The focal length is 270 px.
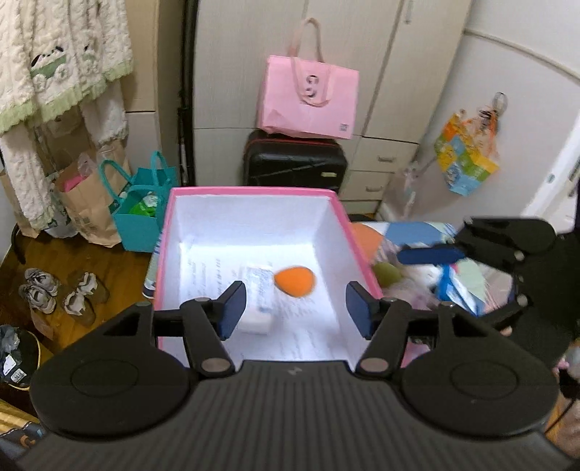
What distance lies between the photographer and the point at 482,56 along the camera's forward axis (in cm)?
74.8

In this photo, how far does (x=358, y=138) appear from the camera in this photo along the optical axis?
113.3cm

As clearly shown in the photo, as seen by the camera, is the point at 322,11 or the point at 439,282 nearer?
the point at 439,282

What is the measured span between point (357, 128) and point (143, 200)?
91.9cm

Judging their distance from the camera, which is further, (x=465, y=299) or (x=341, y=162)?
(x=341, y=162)

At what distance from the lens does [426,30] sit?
781mm

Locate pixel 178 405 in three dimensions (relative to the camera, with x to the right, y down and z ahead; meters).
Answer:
(-0.023, 0.036, 0.042)

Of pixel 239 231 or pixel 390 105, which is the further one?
pixel 390 105

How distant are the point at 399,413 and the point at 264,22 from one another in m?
0.97

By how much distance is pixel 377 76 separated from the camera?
920mm

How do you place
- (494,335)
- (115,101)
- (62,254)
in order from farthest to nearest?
1. (62,254)
2. (115,101)
3. (494,335)

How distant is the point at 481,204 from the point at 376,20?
0.79 meters

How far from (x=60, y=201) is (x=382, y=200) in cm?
156.5

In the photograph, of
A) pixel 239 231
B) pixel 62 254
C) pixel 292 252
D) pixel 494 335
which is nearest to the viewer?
pixel 494 335

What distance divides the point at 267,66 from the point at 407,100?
0.63 m

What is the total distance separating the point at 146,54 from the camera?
75.8 cm

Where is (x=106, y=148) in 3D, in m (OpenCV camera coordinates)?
(-0.720, -0.293, 0.834)

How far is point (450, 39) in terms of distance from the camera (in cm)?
80.6

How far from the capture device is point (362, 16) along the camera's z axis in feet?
2.39

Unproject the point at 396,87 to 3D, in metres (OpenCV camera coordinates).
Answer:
(0.432, -0.570, 0.971)

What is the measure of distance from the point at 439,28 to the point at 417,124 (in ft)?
1.59

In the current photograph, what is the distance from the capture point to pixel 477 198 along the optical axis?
0.88 metres

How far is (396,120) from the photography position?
1.09 m
